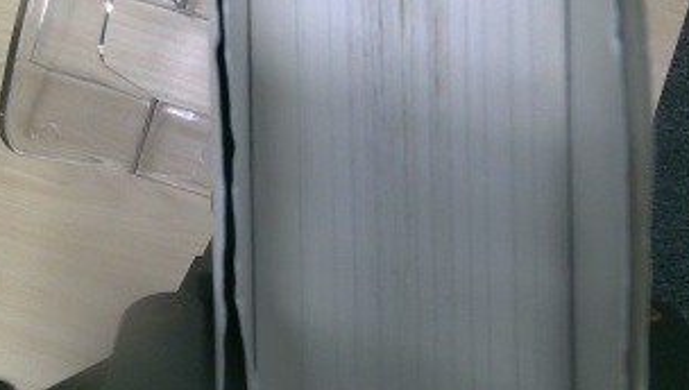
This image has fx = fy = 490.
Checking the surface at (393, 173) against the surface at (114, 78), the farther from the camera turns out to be the surface at (114, 78).
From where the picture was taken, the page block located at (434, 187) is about 62 mm away.
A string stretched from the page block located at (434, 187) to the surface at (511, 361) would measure 24 mm.
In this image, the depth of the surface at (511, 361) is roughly 62 mm.
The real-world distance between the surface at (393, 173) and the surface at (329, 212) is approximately 9 mm.
